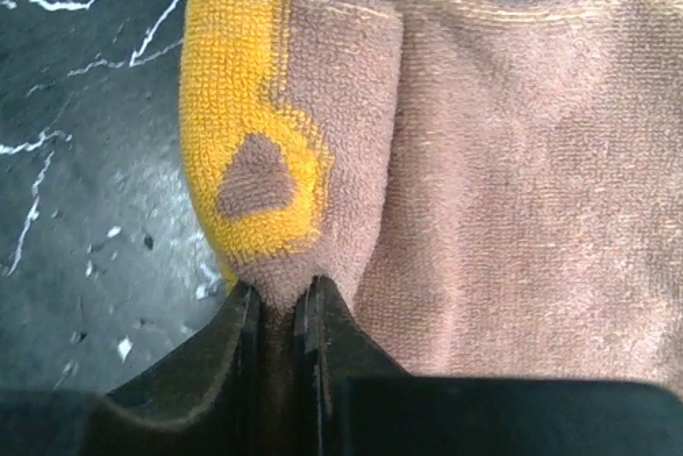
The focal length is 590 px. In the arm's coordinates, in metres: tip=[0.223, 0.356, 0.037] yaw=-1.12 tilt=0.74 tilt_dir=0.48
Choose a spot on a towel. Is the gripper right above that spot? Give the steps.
Towel: pixel (543, 164)
Spot straight below the gripper: (289, 271)
Gap right in the picture ~ 0.066 m
Gap up in the picture ~ 0.031 m
Picture right, in the arm's axes = (cos(yaw), sin(yaw)) = (cos(-1.12), sin(-1.12)) = (0.436, -0.900)
Picture up, in the arm's axes = (-sin(yaw), cos(yaw)) = (0.900, 0.436)
Move = gap right * picture right + gap up * picture up = 0.066 * (0.436, -0.900) + 0.031 * (0.900, 0.436) = (0.057, -0.046) m
Target = tip + move = (0.223, 0.356) + (0.057, -0.046) = (0.280, 0.310) m
Distance to move = sqrt(0.057**2 + (-0.046)**2) = 0.073 m
Lined up (within 0.02 m)? 0.073 >= 0.02, so no
